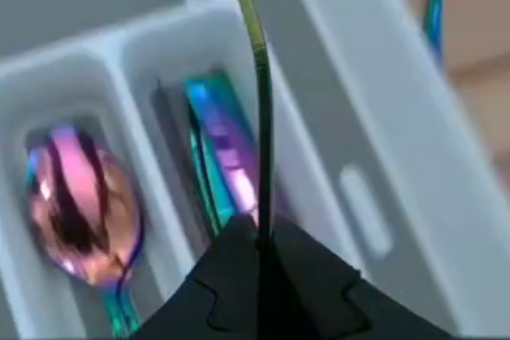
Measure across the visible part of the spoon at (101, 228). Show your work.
Real span ≈ 4.0 cm
Endpoints: (43, 251), (140, 213)
Span in pixels = √((140 − 43)² + (251 − 213)²) = 104 px
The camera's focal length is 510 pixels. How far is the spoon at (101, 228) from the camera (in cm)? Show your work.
Distance = focal length × real span / span in pixels = 510 × 4.0 / 104 = 19.6 cm
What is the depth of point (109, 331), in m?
0.199
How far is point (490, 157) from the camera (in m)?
0.250
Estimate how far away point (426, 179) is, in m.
0.232
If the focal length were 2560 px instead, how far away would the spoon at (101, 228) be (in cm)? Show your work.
Distance = focal length × real span / span in pixels = 2560 × 4.0 / 104 = 98.5 cm
